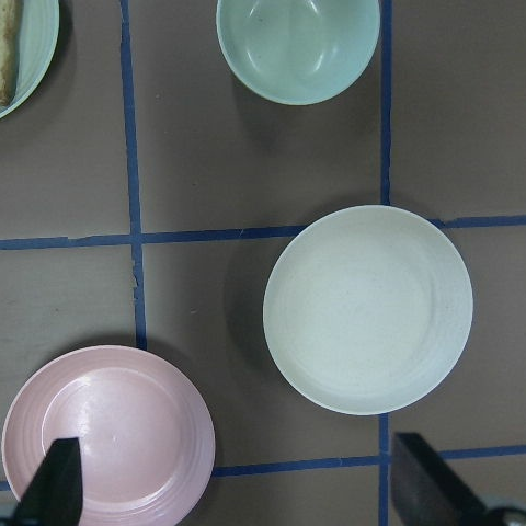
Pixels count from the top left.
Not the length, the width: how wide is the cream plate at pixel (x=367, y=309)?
8.0 inches.
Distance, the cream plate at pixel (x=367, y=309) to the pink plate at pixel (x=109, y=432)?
11.3 inches.
